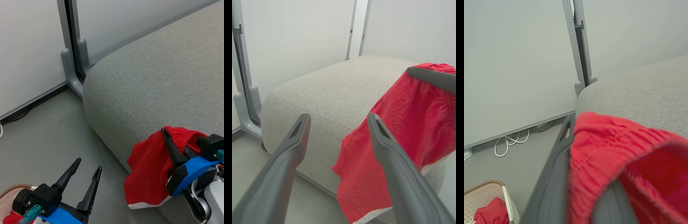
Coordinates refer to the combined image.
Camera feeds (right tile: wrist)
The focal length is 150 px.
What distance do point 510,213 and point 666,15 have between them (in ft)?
3.252

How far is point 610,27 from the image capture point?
667 mm

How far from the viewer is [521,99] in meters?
0.740

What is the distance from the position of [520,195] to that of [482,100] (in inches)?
17.44

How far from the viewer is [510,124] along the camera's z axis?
0.795 meters

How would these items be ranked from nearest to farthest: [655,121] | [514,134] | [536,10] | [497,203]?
1. [655,121]
2. [497,203]
3. [536,10]
4. [514,134]

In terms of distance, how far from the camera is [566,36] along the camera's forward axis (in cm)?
63.9

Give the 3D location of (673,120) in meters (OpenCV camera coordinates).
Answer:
(0.177, 0.016, 0.269)

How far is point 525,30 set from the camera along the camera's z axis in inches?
23.24

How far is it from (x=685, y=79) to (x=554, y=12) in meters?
0.516

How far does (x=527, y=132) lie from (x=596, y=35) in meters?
0.641

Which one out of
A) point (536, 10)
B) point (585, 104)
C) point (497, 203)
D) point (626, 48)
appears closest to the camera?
point (585, 104)

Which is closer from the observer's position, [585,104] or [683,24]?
[585,104]

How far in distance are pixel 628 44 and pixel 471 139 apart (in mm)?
920

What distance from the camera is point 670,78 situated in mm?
383

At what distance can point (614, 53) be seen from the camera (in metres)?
0.738

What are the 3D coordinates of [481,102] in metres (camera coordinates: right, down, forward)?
(-0.430, -0.043, 0.694)

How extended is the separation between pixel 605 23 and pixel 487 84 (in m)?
0.577

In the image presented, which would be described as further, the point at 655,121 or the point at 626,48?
the point at 626,48

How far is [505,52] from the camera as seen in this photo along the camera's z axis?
2.006 ft

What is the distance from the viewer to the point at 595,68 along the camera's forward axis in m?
0.759

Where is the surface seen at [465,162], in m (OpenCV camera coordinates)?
(-0.592, 0.269, 0.810)
